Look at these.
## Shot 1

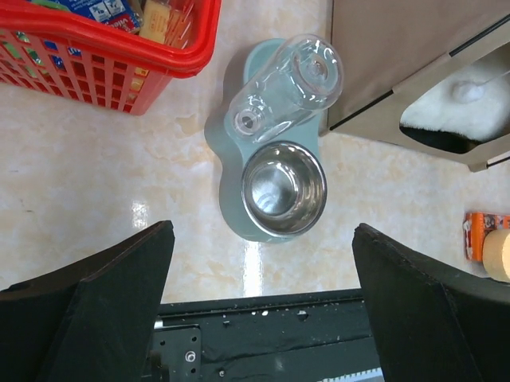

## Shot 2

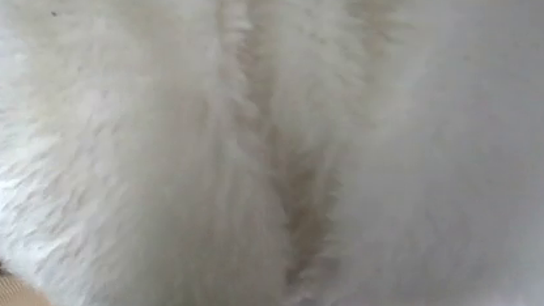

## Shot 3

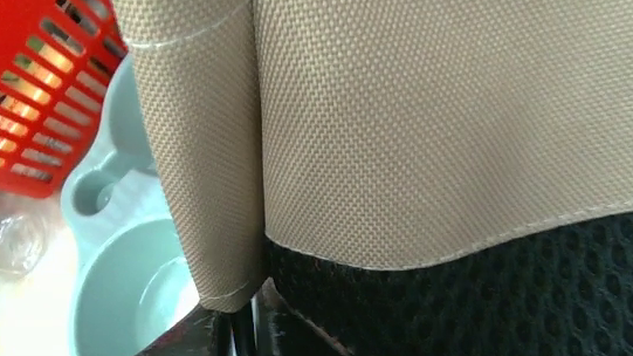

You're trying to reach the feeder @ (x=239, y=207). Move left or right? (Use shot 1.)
Left.

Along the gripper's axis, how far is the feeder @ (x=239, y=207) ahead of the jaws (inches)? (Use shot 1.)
6.6 inches.

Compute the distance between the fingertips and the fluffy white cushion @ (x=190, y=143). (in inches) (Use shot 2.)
2.4 inches.

